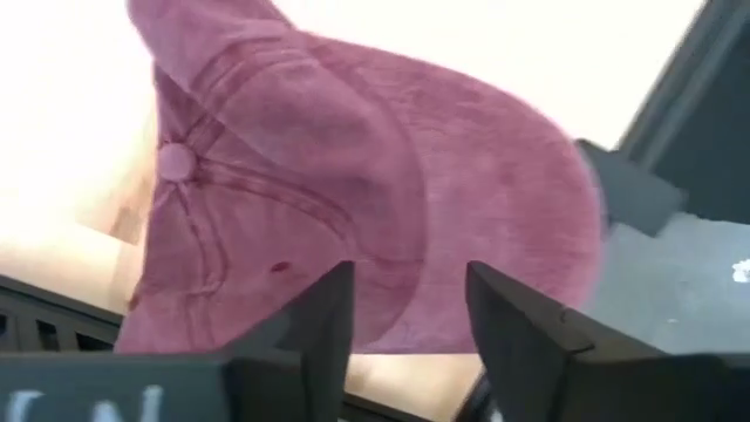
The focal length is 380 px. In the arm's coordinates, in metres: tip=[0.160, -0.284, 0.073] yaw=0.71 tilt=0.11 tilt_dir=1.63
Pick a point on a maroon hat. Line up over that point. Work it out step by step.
Maroon hat: pixel (350, 201)
Spot straight below the gripper: (393, 228)
Offset right in the picture ≈ -0.019 m
Offset up in the picture ≈ 0.012 m
Picture right, in the arm's axes = (cos(yaw), sin(yaw)) = (cos(0.71), sin(0.71)) = (0.758, 0.652)
Picture up, in the arm's axes = (-sin(yaw), cos(yaw)) = (-0.652, 0.758)
Move = offset right · picture right + offset up · picture up = -0.019 · (0.758, 0.652) + 0.012 · (-0.652, 0.758) = (-0.022, -0.003) m
Goal = tip + move = (0.160, -0.284) + (-0.022, -0.003) = (0.138, -0.287) m
Length of the move = √((-0.022)² + (-0.003)²) = 0.022 m
Lined up already (within 0.02 m)? 0.022 ≥ 0.02, so no
